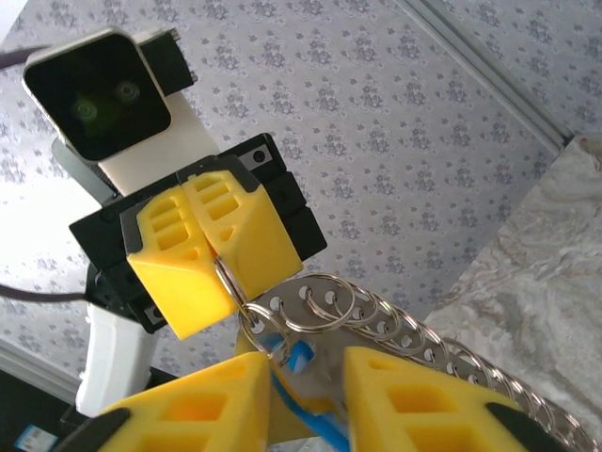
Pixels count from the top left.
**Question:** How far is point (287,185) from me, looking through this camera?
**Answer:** Approx. 7.4 inches.

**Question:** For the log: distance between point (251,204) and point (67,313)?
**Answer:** Approx. 31.3 inches.

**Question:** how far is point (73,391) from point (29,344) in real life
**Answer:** Approx. 5.2 inches.

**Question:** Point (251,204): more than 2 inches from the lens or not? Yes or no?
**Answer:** Yes.

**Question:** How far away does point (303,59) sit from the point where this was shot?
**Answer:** Approx. 27.2 inches.

